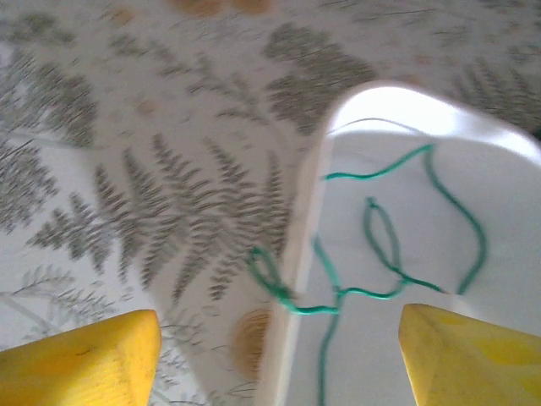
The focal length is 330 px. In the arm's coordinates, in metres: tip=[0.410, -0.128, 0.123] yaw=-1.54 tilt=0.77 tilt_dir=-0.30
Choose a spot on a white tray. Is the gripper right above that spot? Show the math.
White tray: at (487, 161)
Going straight down, the gripper lands at: (225, 309)
Gap right in the picture ≈ 0.173 m
Gap up in the picture ≈ 0.095 m
Picture right, in the arm's axes = (cos(yaw), sin(yaw)) = (cos(-1.54), sin(-1.54)) = (0.031, -1.000)
Picture up, in the arm's axes = (-sin(yaw), cos(yaw)) = (1.000, 0.031)
Move = gap right × picture right + gap up × picture up = 0.173 × (0.031, -1.000) + 0.095 × (1.000, 0.031) = (0.100, -0.170) m
Target = tip + move = (0.410, -0.128) + (0.100, -0.170) = (0.510, -0.298) m
Length of the move = √(0.100² + (-0.170)²) = 0.197 m
Lined up (within 0.02 m)? 0.197 ≥ 0.02, so no
